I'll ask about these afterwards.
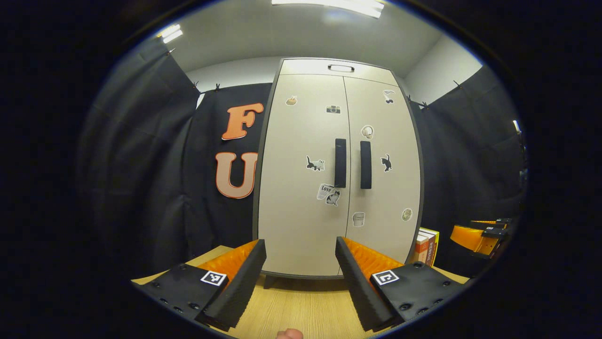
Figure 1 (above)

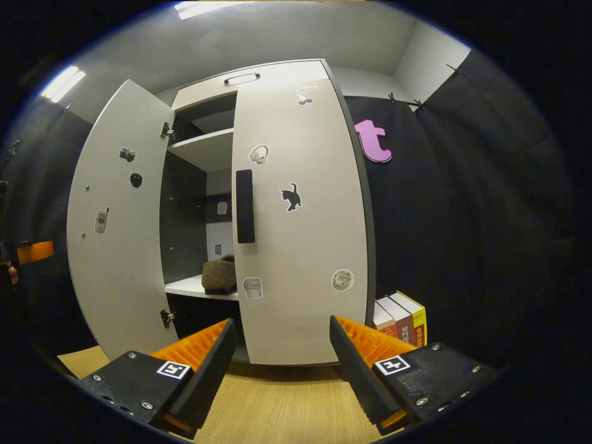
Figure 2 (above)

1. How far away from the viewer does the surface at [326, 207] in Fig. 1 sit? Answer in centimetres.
40 cm
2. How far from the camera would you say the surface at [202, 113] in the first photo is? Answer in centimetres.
94 cm
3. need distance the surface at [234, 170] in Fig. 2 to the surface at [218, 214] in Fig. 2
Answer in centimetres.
38 cm
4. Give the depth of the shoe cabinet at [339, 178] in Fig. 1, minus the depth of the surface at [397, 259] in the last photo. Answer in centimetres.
-43 cm
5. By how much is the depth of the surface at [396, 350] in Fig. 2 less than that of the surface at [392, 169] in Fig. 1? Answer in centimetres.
32 cm
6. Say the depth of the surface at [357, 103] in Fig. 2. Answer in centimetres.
94 cm
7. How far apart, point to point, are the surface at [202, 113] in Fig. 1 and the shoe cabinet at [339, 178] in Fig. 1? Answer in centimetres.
119 cm
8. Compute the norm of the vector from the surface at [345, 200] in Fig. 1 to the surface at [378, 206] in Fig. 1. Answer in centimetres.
11 cm
